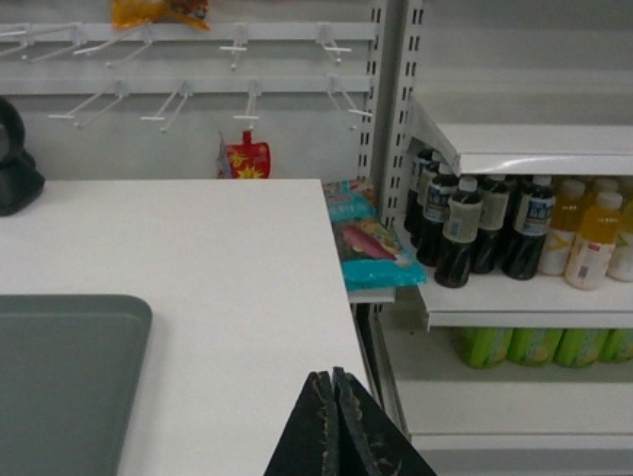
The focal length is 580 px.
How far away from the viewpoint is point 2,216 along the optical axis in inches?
25.18

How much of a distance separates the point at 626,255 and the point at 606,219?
0.10m

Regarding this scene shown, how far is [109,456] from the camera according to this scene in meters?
0.36

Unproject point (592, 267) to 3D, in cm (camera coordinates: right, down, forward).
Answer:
(49.1, 5.3, 107.6)

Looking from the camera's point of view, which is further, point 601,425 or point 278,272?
point 601,425

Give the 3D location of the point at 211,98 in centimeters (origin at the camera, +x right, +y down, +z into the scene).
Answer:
(-20.7, -27.5, 114.1)

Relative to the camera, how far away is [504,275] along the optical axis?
1.13 meters

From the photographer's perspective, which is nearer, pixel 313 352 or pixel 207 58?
pixel 313 352

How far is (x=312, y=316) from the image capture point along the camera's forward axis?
0.51 meters

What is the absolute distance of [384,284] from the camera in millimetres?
971

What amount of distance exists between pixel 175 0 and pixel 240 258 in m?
0.61

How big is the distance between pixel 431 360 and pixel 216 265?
830 mm

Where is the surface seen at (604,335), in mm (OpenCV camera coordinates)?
(597, 204, 1249)

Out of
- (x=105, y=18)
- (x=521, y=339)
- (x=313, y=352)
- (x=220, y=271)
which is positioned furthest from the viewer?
(x=521, y=339)

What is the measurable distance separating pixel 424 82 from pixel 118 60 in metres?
0.59

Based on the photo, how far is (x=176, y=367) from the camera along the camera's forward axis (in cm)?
44.5

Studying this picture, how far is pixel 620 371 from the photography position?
129.1cm

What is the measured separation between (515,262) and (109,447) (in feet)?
2.97

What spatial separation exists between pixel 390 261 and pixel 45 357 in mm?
651

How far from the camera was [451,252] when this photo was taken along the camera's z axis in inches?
41.84

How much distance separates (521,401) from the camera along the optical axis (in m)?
1.20

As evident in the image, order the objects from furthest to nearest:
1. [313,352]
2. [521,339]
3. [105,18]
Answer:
[521,339] → [105,18] → [313,352]
